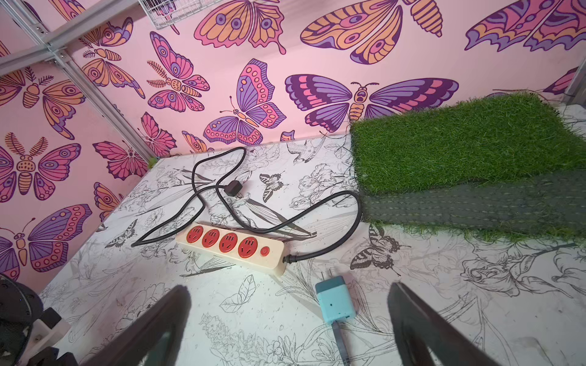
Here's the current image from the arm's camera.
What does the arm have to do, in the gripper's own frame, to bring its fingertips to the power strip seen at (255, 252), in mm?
left 58 / down 170 / forward 197
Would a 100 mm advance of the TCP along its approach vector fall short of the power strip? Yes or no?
yes
